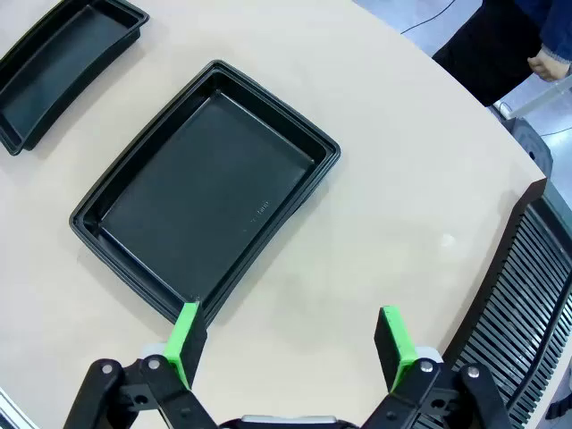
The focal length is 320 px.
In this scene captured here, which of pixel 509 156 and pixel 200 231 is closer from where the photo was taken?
pixel 200 231

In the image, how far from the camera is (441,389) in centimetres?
8.3

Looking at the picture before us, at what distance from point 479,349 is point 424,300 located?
7.9cm

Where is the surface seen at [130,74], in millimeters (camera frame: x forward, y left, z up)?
(269, 155, 148)

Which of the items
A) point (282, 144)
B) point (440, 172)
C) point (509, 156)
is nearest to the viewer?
point (282, 144)

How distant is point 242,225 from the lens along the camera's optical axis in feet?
0.858

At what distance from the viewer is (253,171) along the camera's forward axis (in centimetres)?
26.9

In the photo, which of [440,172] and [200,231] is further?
[440,172]

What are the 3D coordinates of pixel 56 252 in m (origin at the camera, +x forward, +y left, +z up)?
(0.234, 0.205, -0.026)

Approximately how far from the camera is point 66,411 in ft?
0.690

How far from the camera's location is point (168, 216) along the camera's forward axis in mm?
253

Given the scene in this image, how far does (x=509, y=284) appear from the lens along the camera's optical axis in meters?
0.274

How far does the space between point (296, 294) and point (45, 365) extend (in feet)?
0.813

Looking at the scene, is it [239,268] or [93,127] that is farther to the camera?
[93,127]

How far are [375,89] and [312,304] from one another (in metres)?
0.224

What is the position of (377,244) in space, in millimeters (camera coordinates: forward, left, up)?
(279, -82, -19)

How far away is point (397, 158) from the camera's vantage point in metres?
0.296

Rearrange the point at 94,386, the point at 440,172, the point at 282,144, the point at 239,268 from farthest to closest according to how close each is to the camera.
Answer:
the point at 440,172
the point at 282,144
the point at 239,268
the point at 94,386

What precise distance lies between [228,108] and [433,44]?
170.6cm

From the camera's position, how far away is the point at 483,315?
0.863 feet

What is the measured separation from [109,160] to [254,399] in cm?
24.5

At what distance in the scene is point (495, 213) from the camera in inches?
12.10

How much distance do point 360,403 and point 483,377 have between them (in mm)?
210
